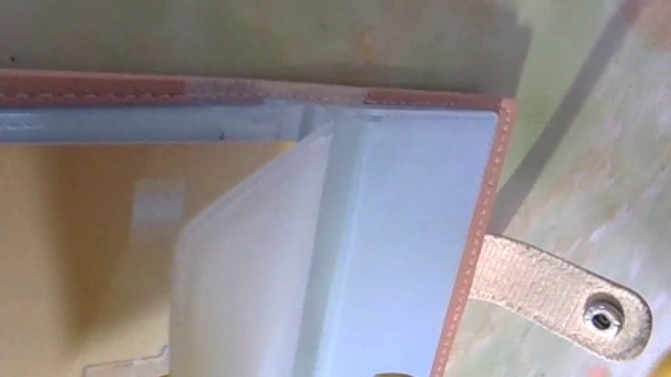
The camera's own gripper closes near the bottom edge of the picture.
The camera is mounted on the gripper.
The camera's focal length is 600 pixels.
Right or left: which way to slide the gripper toward the yellowish card at 49,255?
left
Estimate how far the card holder at 471,224 sits to the left or right of the gripper tips. Give it in meters. Use signs: + is right.
0.047
Distance from the jaw tips to the card holder at 471,224 along the approach axis? Give it in meters.
0.060
